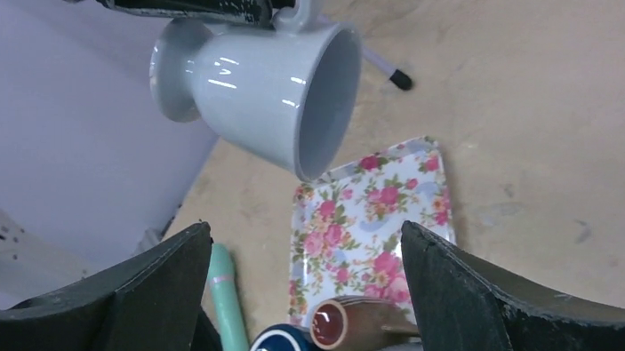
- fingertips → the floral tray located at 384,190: 12.7 inches
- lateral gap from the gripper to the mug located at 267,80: 0.6 inches left
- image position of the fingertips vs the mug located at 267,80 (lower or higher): lower
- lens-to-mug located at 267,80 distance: 6.8 inches
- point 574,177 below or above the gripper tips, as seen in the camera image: above
